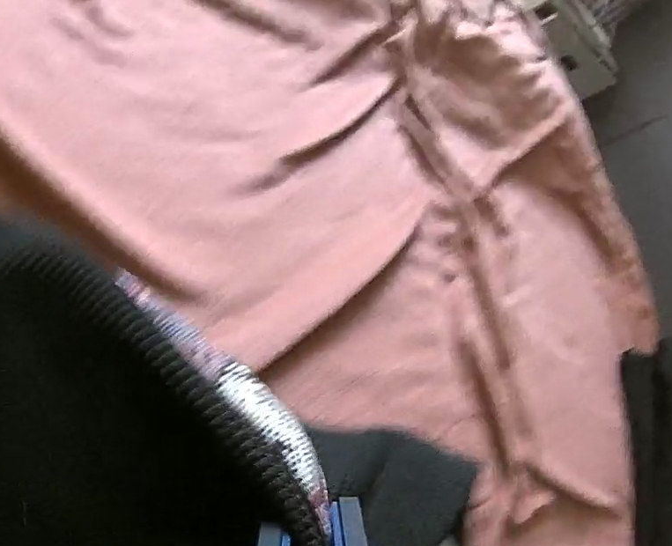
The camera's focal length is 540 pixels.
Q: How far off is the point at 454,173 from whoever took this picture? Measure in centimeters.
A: about 39.3 centimeters
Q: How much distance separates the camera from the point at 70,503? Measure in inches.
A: about 4.5 inches
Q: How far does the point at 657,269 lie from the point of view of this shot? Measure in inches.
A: about 49.9 inches
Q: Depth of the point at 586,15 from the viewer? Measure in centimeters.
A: about 128.4 centimeters
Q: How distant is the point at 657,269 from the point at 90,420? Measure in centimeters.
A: about 146.7 centimeters
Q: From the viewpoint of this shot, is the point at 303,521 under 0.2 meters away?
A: yep
